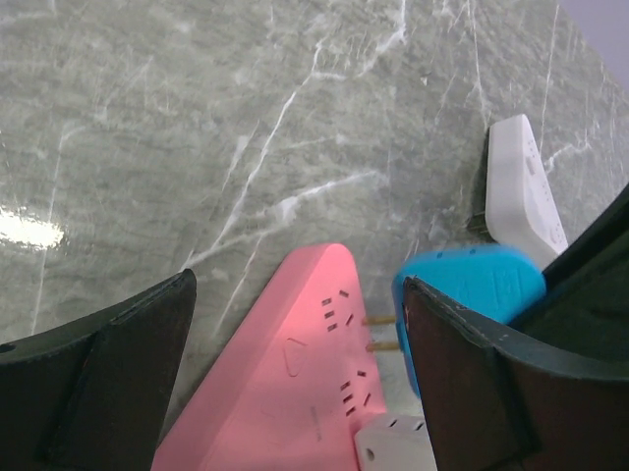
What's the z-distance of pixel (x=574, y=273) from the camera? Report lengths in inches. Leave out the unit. 5.1
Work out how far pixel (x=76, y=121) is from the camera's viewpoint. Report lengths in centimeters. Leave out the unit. 16.4
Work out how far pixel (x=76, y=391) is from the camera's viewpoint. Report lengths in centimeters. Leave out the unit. 7.8
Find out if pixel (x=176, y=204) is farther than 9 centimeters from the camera Yes.
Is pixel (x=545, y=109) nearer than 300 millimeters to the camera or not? No.
